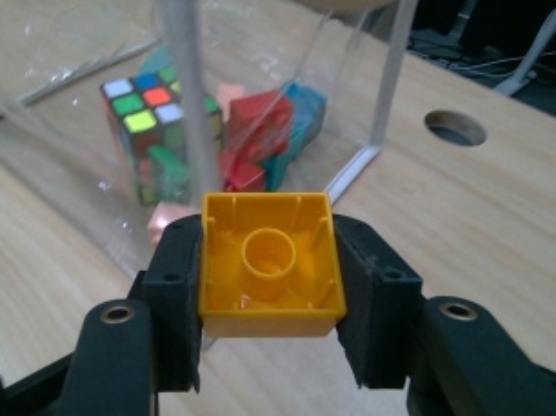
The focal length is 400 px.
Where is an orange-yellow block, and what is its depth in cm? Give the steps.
Position in the image: (271, 278)
Edge pixels: (271, 193), (271, 336)
Span in pixels = 336 - 193 = 143 px
True span ≈ 3.4 cm
Depth = focal length · true span / span in pixels = 400 · 3.4 / 143 = 9.5 cm
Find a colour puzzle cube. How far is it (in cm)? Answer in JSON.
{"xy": [142, 97], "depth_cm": 23.0}
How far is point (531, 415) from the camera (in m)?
0.04
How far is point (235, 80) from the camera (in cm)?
35.4
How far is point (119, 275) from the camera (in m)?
0.22
